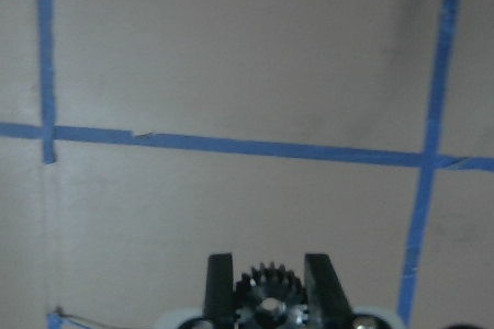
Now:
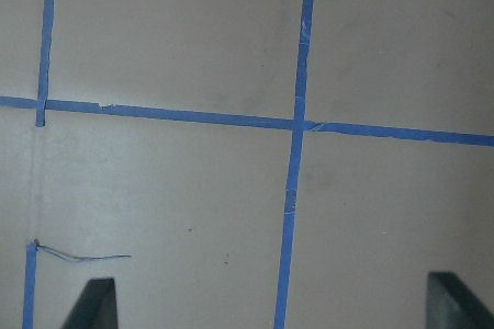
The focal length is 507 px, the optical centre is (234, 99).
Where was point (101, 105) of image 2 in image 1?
[136, 134]
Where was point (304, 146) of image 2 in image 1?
[436, 189]
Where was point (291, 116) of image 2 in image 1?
[419, 149]
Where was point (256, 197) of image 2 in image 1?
[361, 257]
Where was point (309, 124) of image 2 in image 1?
[444, 160]
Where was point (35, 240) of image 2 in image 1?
[58, 309]
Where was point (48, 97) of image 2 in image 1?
[57, 122]
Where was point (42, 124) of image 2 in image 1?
[52, 160]
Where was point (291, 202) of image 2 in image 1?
[411, 262]
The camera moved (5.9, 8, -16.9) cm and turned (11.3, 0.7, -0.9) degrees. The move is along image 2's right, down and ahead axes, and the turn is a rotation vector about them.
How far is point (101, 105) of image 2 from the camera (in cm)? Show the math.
Match in image 1: (136, 134)
Lens distortion: small
With the camera's turn undone = (136, 134) rotated by (-11.3, -0.7, 0.9) degrees = (125, 236)
Disparity in y = 236 - 105 = 131 px
Pixels from centre = 236 - 99 = 137 px
Depth = (focal length * move down - pixels from centre * move ahead) / disparity = (507 * 8 - 137 * (-16.9)) / 131 = (4056 - (-2315.3)) / 131 = 6371.3 / 131 = 48.6 cm
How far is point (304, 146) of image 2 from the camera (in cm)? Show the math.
Match in image 1: (436, 189)
Lens distortion: small
With the camera's turn undone = (436, 189) rotated by (-11.3, -0.7, 0.9) degrees = (438, 300)
Disparity in y = 300 - 146 = 154 px
Pixels from centre = 300 - 99 = 201 px
Depth = (focal length * move down - pixels from centre * move ahead) / disparity = (507 * 8 - 201 * (-16.9)) / 154 = (4056 - (-3396.9)) / 154 = 7452.9 / 154 = 48.4 cm
